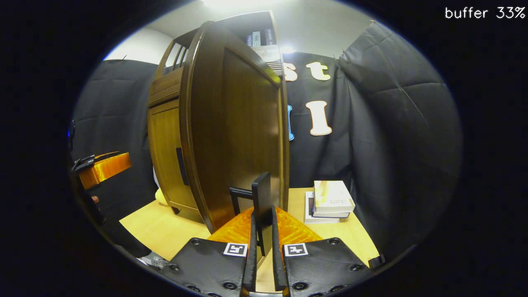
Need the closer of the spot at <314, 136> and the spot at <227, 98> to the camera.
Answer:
The spot at <227, 98>.
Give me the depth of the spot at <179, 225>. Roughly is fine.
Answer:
0.43m.
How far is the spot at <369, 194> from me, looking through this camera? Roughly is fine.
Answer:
0.61m.
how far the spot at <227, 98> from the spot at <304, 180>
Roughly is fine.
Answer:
1.02m.
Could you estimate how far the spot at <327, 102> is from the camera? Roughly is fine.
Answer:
0.92m.
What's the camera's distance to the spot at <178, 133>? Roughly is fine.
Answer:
0.39m.
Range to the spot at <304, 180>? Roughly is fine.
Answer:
1.03m.
